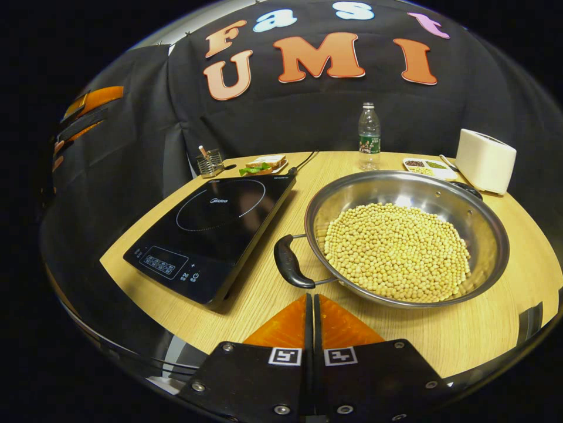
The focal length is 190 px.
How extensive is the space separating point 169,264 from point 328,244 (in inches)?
9.07

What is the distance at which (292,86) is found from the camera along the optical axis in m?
0.614

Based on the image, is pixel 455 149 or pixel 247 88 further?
pixel 247 88

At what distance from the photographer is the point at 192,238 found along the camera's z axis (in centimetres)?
27.2

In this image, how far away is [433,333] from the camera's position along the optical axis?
0.103 meters

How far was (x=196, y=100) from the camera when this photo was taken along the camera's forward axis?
2.384 feet

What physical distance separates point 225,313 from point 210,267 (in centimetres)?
6.9

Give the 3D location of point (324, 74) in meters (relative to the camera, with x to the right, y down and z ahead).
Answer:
(0.138, -0.618, 0.540)

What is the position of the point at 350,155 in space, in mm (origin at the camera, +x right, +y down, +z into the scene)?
(244, -232, 615)

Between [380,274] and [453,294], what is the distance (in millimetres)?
98

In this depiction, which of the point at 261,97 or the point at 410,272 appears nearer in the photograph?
the point at 410,272

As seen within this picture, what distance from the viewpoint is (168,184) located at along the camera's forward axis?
919mm

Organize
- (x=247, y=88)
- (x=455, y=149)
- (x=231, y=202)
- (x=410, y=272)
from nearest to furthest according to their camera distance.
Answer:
(x=410, y=272) → (x=231, y=202) → (x=455, y=149) → (x=247, y=88)

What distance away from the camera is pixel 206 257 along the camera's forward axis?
228mm

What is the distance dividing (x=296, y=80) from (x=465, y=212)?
772 millimetres

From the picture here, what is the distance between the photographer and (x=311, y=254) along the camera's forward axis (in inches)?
10.19

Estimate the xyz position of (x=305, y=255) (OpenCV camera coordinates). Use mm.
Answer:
(33, 72, 260)

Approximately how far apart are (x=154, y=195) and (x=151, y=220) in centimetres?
56.2

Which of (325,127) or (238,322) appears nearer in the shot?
(238,322)

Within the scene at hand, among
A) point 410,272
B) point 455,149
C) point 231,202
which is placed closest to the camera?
point 410,272

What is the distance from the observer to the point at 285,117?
716 mm

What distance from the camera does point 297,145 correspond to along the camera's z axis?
2.568 ft

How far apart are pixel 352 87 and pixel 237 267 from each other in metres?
0.771
